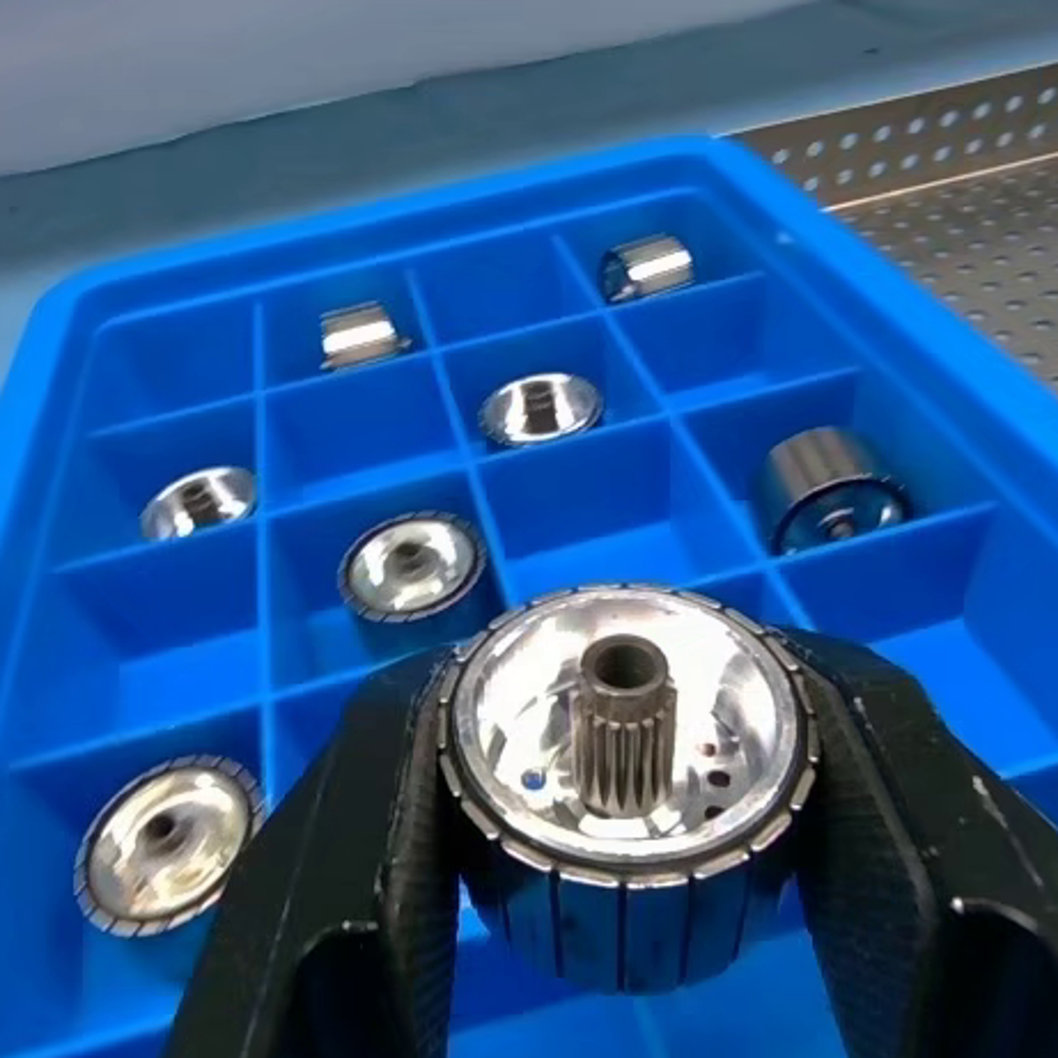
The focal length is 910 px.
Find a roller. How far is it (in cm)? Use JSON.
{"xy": [620, 781], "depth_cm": 7.9}
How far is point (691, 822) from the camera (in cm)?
7.9
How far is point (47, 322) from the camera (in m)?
0.25
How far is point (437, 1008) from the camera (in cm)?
7.2
